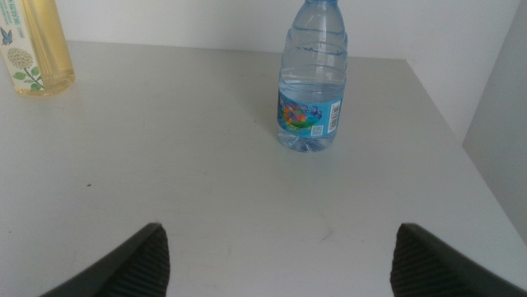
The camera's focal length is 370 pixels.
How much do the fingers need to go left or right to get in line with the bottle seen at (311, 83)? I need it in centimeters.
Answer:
Best guess: 4 centimeters right.
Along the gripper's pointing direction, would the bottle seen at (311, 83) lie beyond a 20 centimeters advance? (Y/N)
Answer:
Y
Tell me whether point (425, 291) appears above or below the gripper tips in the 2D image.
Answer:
In the 2D image, point (425, 291) is below the gripper tips.
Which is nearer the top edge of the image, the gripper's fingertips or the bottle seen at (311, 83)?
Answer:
The bottle seen at (311, 83) is closer to the top edge than the gripper's fingertips.
